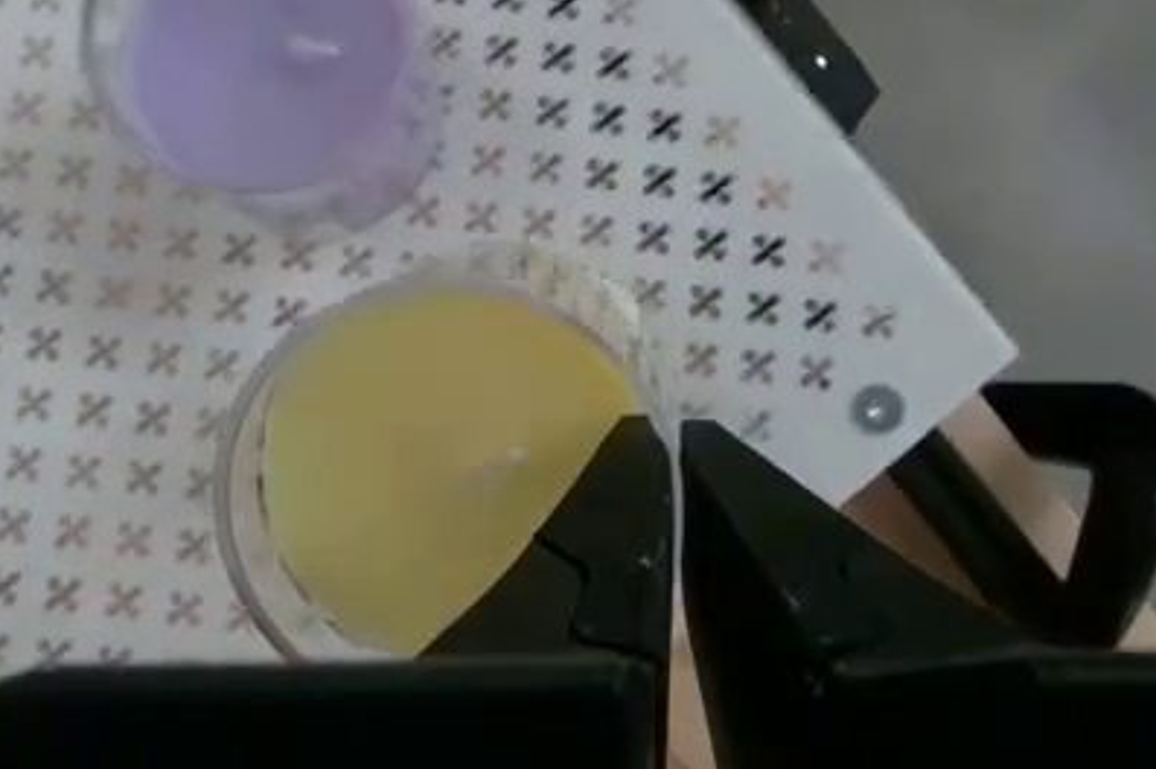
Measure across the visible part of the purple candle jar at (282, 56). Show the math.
Physical size ≈ 5.1 cm
Edges: (99, 98), (417, 26)
Apparent size = √((417 − 99)² + (98 − 26)²) = 326 px
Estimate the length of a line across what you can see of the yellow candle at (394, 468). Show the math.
Physical size ≈ 4.3 cm
Edges: (300, 581), (532, 305)
Apparent size = √((532 − 300)² + (581 − 305)²) = 361 px
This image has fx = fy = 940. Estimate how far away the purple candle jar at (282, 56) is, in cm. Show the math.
Distance = focal length × physical size / apparent size = 940 × 5.1 / 326 = 14.7 cm
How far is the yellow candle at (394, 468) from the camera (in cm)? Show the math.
Distance = focal length × physical size / apparent size = 940 × 4.3 / 361 = 11.2 cm
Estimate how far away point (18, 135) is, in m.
0.18
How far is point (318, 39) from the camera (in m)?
0.15
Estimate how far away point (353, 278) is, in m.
0.18
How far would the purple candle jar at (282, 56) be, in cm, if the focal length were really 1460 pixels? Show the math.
Distance = focal length × physical size / apparent size = 1460 × 5.1 / 326 = 22.8 cm
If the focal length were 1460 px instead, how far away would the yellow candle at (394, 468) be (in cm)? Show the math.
Distance = focal length × physical size / apparent size = 1460 × 4.3 / 361 = 17.4 cm
